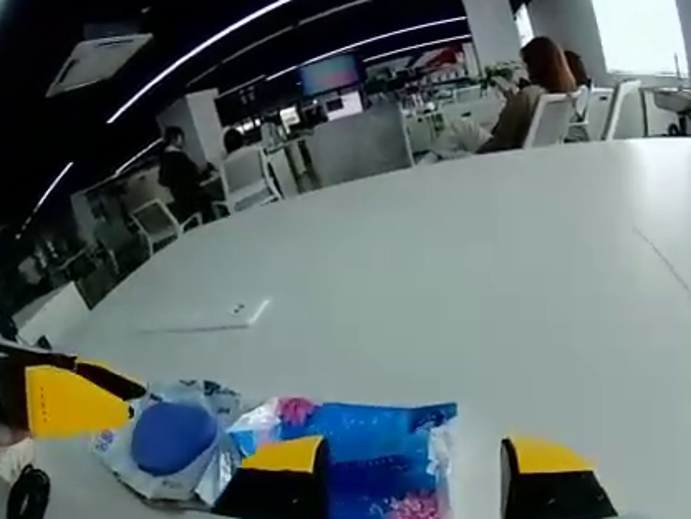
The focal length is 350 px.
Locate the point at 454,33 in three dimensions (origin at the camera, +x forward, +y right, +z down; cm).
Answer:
(483.9, 166.0, -389.0)

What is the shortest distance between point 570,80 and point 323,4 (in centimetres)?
453.1

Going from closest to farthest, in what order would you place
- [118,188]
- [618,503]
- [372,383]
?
[618,503], [372,383], [118,188]

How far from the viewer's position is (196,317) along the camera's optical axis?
49.8cm

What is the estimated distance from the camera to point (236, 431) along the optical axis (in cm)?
21.5

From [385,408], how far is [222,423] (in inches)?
5.71

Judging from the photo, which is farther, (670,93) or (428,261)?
(670,93)

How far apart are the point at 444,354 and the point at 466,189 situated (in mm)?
419

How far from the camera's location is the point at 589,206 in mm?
397

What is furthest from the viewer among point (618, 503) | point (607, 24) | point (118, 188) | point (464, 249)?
point (118, 188)

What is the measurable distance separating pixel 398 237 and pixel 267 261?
23.8 cm

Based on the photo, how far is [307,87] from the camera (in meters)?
3.03

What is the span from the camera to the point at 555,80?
3.911 feet

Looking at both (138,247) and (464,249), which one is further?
(138,247)

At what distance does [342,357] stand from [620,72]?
4142mm

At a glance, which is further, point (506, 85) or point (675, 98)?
point (506, 85)

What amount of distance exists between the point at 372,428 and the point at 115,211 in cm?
603.6

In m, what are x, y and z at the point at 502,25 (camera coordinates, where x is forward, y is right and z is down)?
(4.165, 2.244, -3.749)

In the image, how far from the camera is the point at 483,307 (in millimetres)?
296

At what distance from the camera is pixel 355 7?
452.4cm

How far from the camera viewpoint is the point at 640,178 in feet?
1.41

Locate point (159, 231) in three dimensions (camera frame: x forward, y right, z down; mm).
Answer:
(3011, -1792, -292)

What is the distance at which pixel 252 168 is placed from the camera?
9.588 feet
